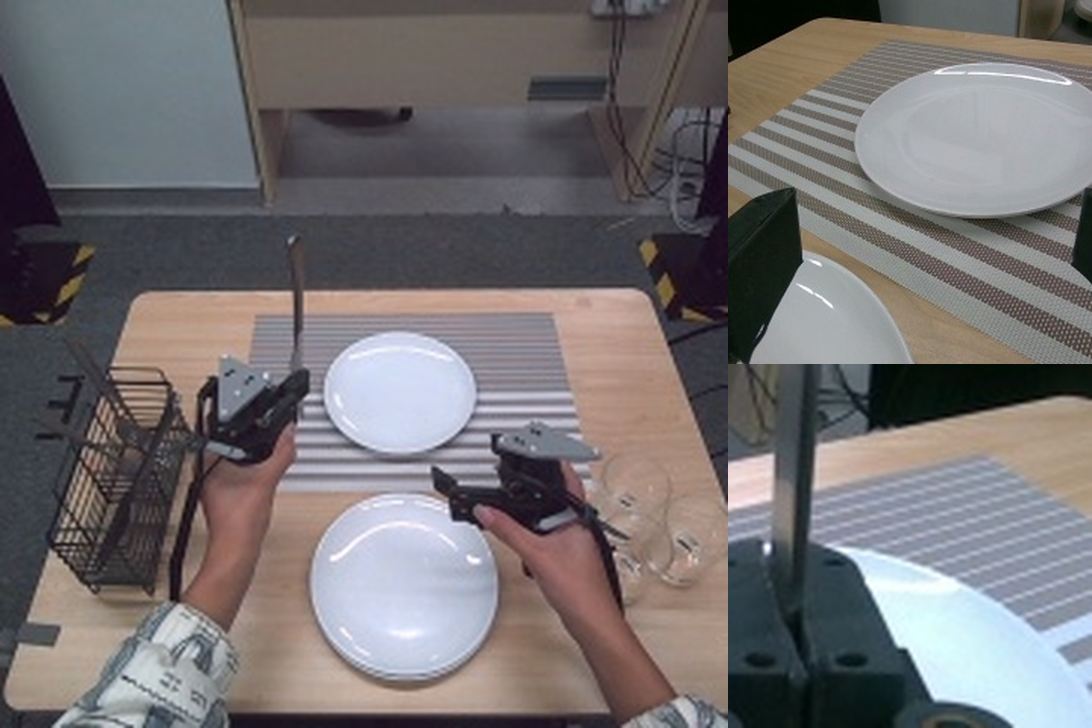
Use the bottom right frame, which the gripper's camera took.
depth from camera for the point at (1035,686) Its depth is about 13.4 inches.
how far away is the point at (899,495) from the camera in this shot Roughly 18.8 inches from the viewpoint.
what is distance of the point at (1075,506) to the camera Its depth is about 20.0 inches.
Is the point at (1043,492) less than 10 inches from the camera? No.
Could you estimate how far the point at (740,679) is from the camera? Somewhere near 2.5 inches.
For this image, is the point at (848,679) less than 6 inches away from the camera? Yes.
What is the distance between the camera and the point at (949,603)? About 14.6 inches from the camera.
I'd like to know the distance between the point at (848,679) and the point at (1035,686). Around 11.2 inches.
